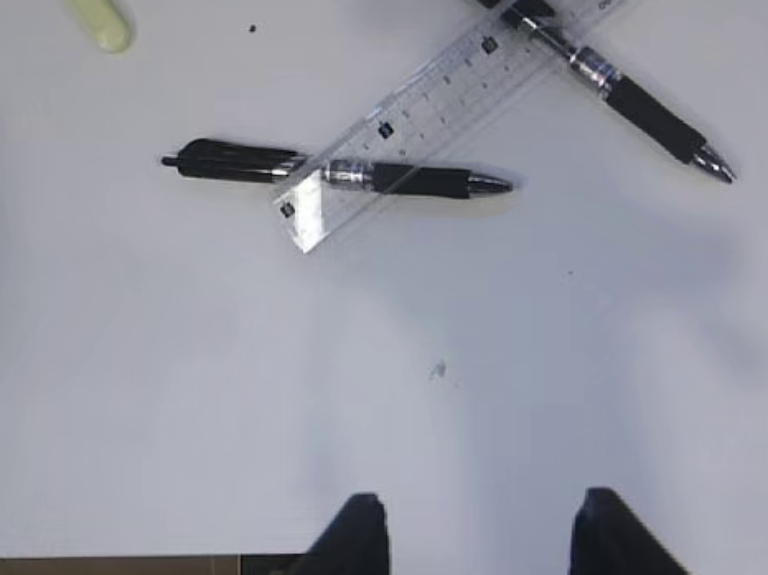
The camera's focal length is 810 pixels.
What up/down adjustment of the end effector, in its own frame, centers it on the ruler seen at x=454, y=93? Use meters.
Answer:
up: 0.03 m
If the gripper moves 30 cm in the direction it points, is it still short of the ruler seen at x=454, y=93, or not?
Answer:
no
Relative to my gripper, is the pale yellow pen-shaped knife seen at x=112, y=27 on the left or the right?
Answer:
left
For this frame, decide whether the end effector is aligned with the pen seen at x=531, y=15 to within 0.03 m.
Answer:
no
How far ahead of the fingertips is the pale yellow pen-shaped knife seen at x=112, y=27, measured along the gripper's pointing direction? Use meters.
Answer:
0.27 m
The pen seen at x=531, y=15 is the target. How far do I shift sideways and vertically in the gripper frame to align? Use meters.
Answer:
right: 0.03 m, then up: 0.06 m
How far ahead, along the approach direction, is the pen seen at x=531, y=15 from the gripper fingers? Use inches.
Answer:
9 in
